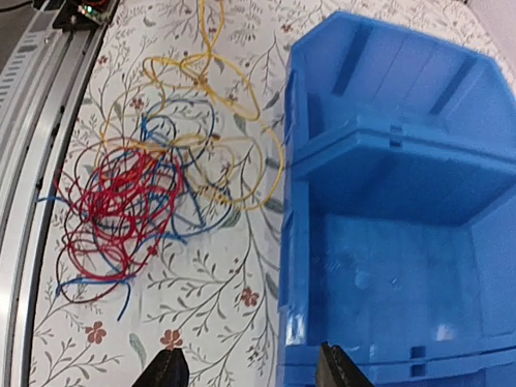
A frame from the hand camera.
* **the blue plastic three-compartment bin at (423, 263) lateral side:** right
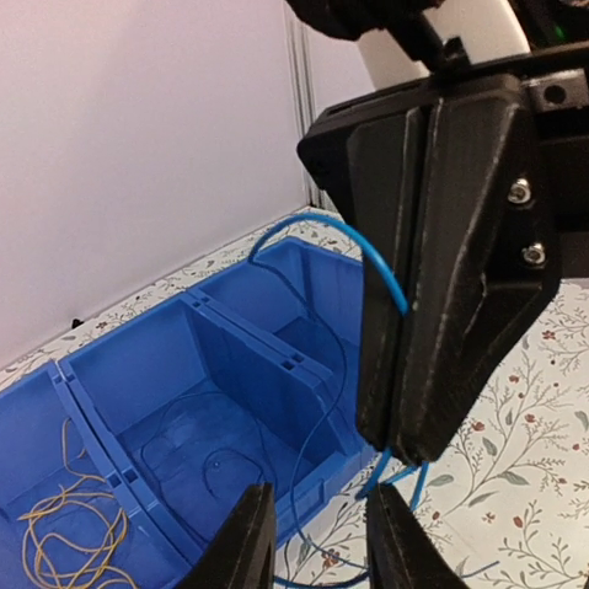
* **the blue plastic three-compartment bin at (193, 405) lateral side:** left
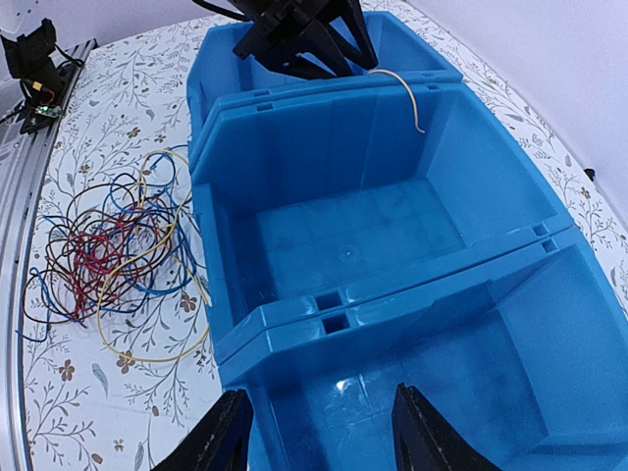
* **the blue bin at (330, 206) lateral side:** right
